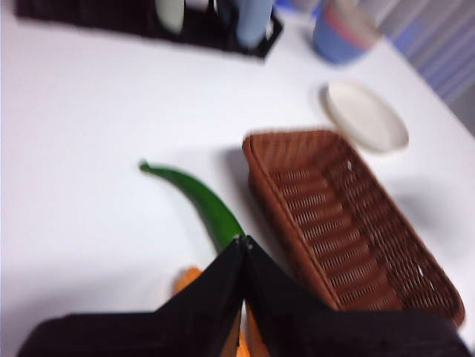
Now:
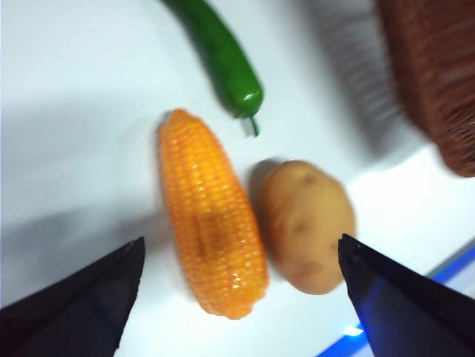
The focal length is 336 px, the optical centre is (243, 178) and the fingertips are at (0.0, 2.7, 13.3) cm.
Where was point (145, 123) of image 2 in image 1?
[164, 278]
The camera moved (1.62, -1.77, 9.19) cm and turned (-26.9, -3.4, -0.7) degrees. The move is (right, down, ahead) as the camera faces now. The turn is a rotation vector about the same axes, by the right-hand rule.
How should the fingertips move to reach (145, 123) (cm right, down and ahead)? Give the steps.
Match in image 1: (164, 278)
Lens distortion: small
Without the rotation = (164, 278) rotated by (26.9, 3.4, 0.7) degrees = (187, 116)
Shift in x = 187 - 145 = 42 px
Pixels from centre = 187 - 243 = -56 px
Depth = (focal length * move right - pixels from centre * move ahead) / shift = (336 * 1.62 - (-56) * 9.19) / 42 = (544.32 - (-514.64)) / 42 = 1058.96 / 42 = 25.2 cm
Right of the camera = (x - centre x) * depth / focal length = (145 - 243) * 25.2 / 336 = -7.3 cm
Down from the camera = (y - centre y) * depth / focal length = (123 - 178) * 25.2 / 336 = -4.1 cm
Offset = (right, down, depth) - fingertips = (-7.3, -4.1, 25.2) - (0.0, 2.7, 13.3) = (-7.3, -6.8, 11.9) cm
Would the fingertips close on that exact spot? no
